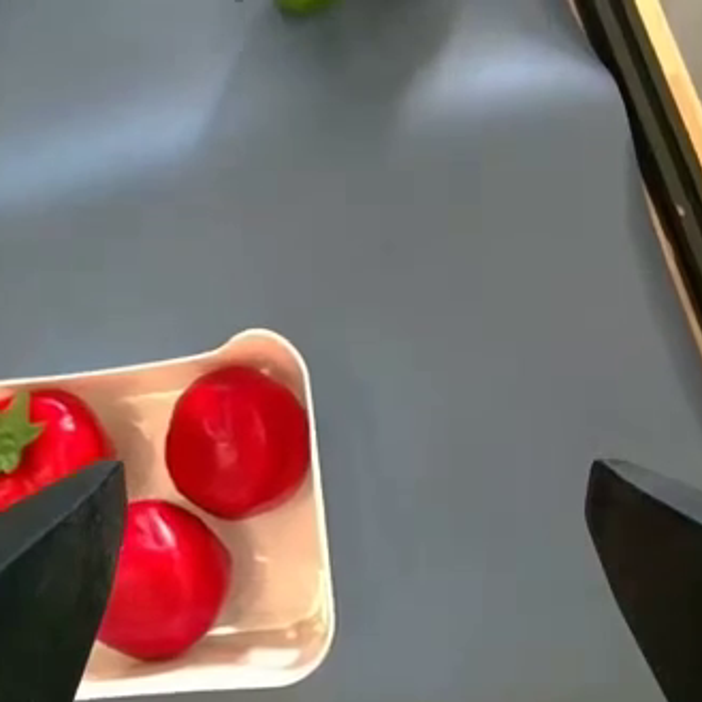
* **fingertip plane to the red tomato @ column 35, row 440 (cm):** 17.2
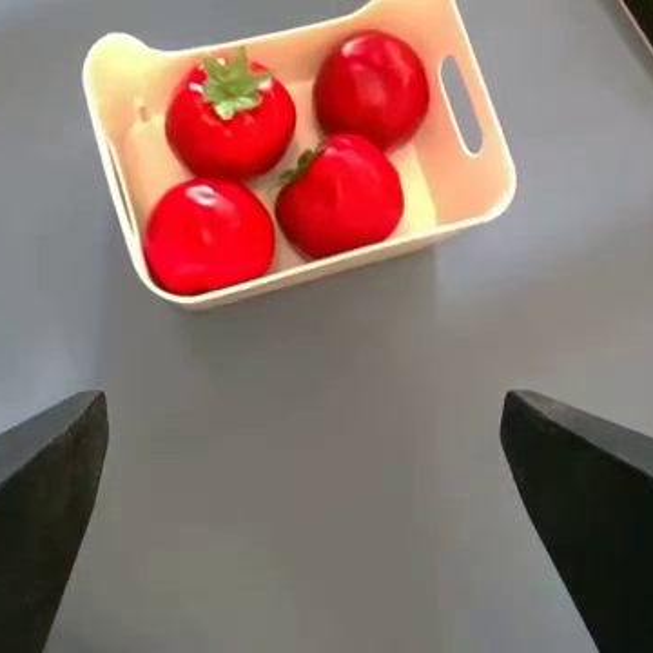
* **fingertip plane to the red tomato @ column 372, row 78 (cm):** 25.0
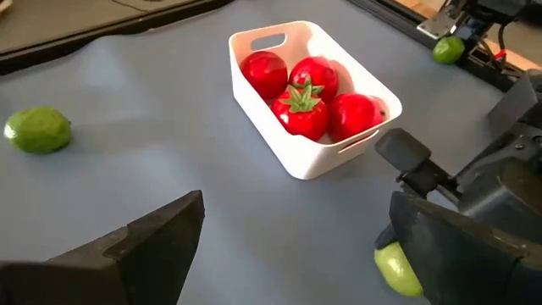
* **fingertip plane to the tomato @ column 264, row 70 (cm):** 26.0
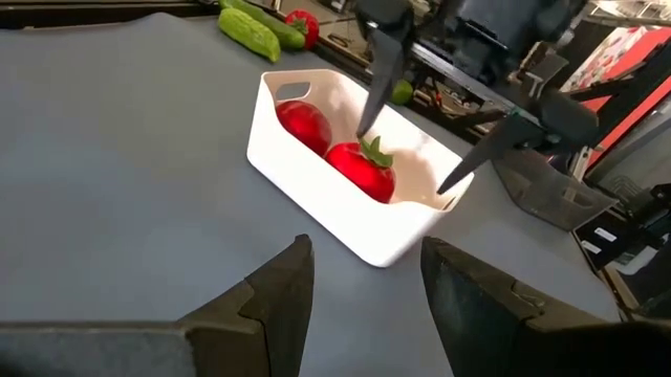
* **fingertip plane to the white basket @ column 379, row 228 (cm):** 14.4
